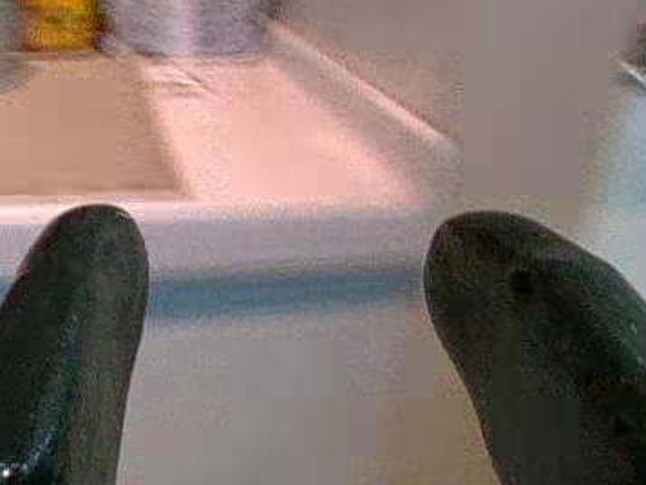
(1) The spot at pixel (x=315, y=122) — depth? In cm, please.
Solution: 47.8 centimeters
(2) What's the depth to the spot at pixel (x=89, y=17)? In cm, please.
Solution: 61.3 centimeters
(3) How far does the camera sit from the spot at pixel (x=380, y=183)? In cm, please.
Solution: 37.9 centimeters
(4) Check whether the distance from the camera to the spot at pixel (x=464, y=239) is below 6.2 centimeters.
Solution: No
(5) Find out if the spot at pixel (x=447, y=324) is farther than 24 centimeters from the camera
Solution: No
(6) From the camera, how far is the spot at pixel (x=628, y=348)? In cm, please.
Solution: 7.0 centimeters
